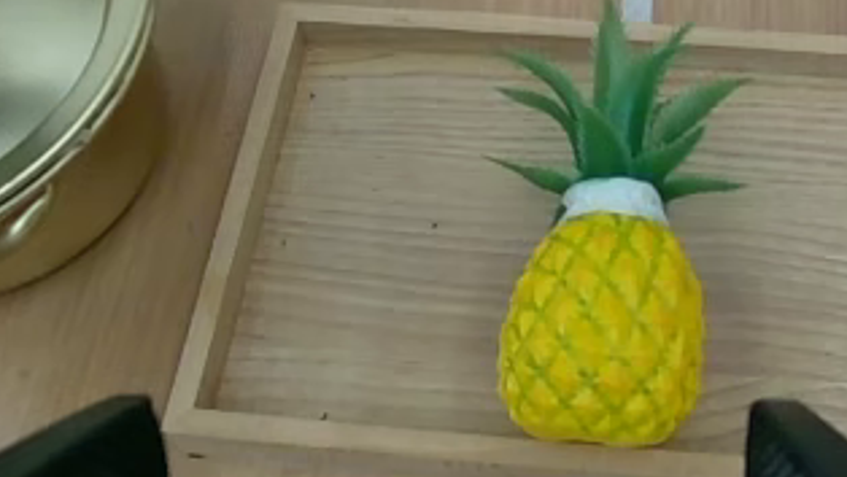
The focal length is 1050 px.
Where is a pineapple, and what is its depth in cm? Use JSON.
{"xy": [605, 319], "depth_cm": 27.5}
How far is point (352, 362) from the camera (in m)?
0.330
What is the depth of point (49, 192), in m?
0.308
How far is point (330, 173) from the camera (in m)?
0.363
